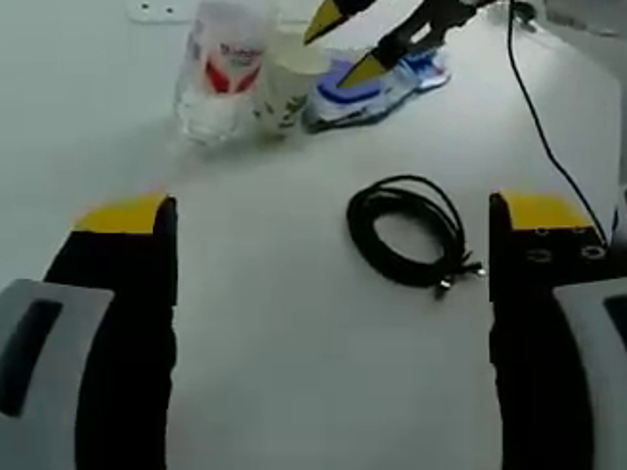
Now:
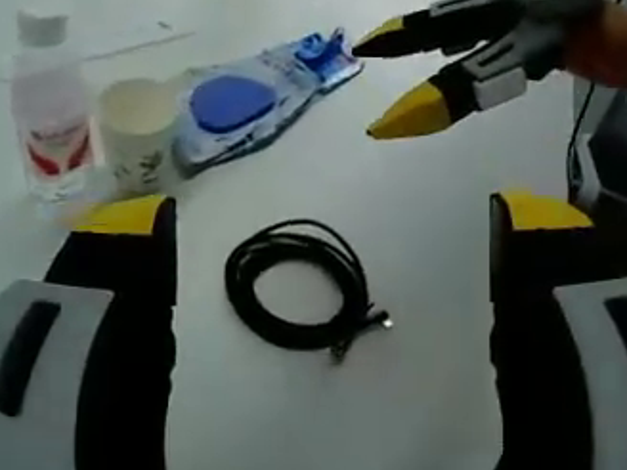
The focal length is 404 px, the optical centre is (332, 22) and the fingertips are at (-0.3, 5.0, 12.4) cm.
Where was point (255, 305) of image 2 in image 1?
[376, 240]
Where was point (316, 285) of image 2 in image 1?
[423, 233]
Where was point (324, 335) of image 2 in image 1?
[430, 274]
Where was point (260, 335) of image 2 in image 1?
[376, 268]
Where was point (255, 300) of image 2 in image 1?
[376, 237]
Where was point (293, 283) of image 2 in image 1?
[405, 228]
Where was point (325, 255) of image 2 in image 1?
[429, 211]
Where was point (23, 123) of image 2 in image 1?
[211, 36]
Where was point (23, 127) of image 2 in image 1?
[209, 40]
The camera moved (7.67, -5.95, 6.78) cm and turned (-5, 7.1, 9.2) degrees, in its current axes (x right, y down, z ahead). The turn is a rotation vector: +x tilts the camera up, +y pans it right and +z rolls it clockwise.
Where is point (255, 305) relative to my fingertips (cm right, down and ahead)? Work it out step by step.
Same point in image 1: (376, 240)
Lens distortion: too large to triangulate
Depth ≈ 22.7 cm
Right of the camera ≈ -5.4 cm
Down from the camera ≈ 19.7 cm
Offset = (right, down, depth) − fingertips = (-5.4, 19.7, 22.7) − (-0.3, 5.0, 12.4) = (-5.1, 14.7, 10.3) cm
Would the fingertips close on that exact spot? no
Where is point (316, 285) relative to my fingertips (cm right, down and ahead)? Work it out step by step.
Same point in image 1: (423, 233)
Lens distortion: too large to triangulate
Depth ≈ 26.7 cm
Right of the camera ≈ -1.3 cm
Down from the camera ≈ 20.6 cm
Offset = (right, down, depth) − fingertips = (-1.3, 20.6, 26.7) − (-0.3, 5.0, 12.4) = (-1.0, 15.6, 14.3) cm
Would the fingertips close on that exact spot? no
